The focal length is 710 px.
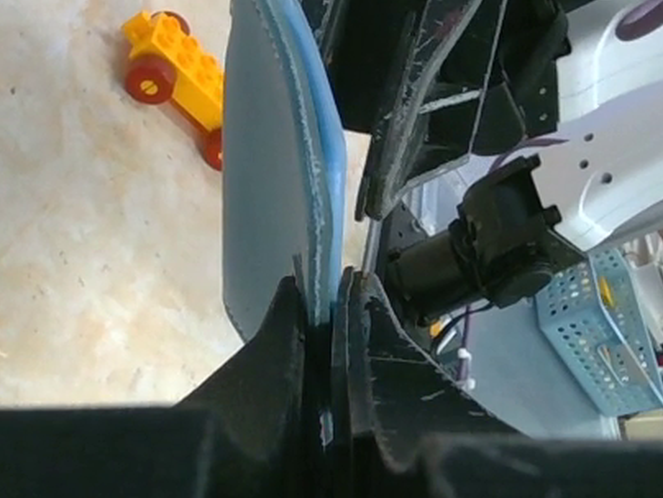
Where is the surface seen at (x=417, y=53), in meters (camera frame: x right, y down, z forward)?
(0.024, -0.056, 0.198)

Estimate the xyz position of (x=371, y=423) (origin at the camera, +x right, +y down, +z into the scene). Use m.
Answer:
(0.004, 0.018, 0.076)

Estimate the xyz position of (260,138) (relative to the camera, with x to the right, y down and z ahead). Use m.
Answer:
(-0.014, -0.021, 0.136)

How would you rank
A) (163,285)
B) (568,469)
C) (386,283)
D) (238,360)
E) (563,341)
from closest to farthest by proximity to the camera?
(568,469) < (238,360) < (163,285) < (386,283) < (563,341)

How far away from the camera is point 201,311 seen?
382mm

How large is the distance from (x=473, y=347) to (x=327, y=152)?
1.946ft

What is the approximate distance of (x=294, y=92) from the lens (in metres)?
0.12

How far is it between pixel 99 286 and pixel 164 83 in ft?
0.43

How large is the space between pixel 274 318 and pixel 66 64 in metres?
0.30

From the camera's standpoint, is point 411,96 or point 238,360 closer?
point 238,360

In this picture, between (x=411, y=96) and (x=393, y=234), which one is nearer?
(x=411, y=96)

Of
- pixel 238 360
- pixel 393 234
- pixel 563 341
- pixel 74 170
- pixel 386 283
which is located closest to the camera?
pixel 238 360

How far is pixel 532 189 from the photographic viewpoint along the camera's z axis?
50.9 cm

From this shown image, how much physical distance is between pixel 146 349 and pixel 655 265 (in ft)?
4.41

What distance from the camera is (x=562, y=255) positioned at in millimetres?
501

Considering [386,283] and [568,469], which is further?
[386,283]

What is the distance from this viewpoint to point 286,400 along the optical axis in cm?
8.4

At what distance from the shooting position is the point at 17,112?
324 mm

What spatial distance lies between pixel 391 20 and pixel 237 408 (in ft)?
0.58

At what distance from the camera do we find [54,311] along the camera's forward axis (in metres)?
0.30

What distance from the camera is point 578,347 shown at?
2.932 ft

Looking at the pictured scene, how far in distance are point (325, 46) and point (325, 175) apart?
0.11 meters

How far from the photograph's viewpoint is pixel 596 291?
85.8 centimetres
